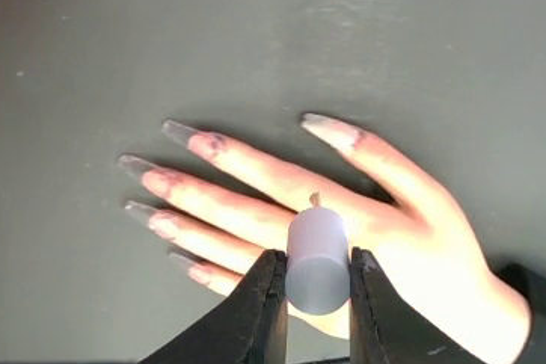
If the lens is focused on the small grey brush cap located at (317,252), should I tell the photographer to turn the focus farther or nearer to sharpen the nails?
farther
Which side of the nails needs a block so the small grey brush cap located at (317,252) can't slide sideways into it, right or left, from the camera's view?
right
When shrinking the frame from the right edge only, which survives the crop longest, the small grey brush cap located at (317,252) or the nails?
the nails
